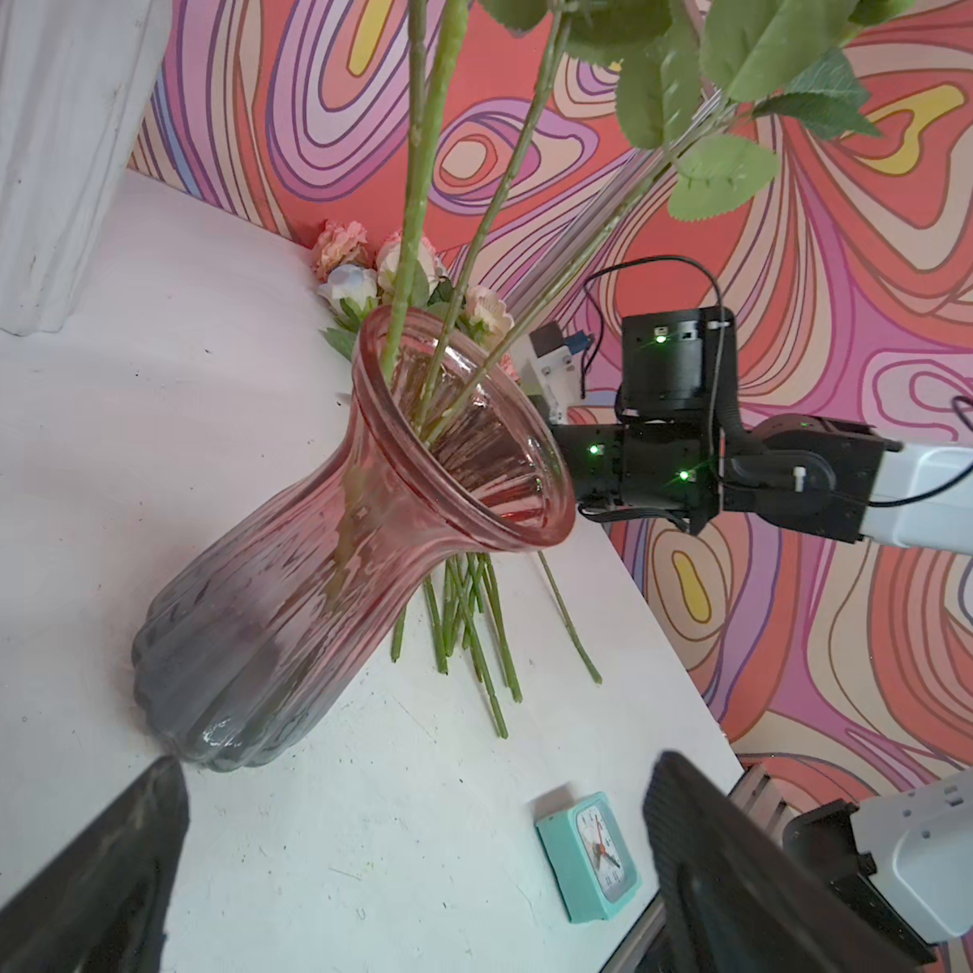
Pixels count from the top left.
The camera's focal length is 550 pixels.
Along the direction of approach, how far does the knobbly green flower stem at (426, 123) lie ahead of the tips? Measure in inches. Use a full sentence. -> To be level with the knobbly green flower stem at (426, 123), the gripper must still advance 4.1in.
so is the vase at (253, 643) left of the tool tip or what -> Yep
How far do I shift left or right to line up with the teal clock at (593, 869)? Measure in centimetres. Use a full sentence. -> Measured left/right from the fingertips, the teal clock at (593, 869) sits 12.1cm to the right.
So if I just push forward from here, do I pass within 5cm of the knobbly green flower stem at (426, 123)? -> Nope
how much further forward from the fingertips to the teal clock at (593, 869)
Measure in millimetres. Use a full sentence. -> The approach depth from the fingertips to the teal clock at (593, 869) is about 155mm.
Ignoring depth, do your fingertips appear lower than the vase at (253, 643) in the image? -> Yep.
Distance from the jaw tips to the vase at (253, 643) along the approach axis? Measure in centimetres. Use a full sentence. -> To be level with the vase at (253, 643), the gripper must still advance 11.0cm.
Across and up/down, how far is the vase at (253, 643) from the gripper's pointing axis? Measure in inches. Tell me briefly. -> It's 2.6in to the left and 2.7in down.
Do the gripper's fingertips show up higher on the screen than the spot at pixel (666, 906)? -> Yep.
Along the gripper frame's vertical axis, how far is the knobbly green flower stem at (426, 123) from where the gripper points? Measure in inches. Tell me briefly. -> It's 4.0in up.
